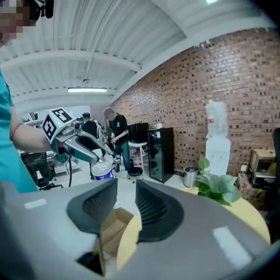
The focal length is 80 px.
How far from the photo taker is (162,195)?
6.5cm

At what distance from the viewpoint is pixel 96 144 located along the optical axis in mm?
245

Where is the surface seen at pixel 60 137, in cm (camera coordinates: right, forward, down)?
(-21.4, 16.4, -0.5)

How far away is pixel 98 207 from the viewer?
0.070 metres

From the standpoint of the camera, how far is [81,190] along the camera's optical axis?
0.063 metres

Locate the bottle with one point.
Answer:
(101, 171)

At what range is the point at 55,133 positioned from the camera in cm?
15.4

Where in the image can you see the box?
(112,229)

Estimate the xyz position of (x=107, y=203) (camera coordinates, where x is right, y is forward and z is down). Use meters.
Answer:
(-0.039, 0.085, 0.082)

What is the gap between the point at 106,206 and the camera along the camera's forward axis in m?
0.082

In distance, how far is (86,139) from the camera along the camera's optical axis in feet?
0.778

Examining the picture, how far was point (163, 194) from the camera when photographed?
0.218 ft
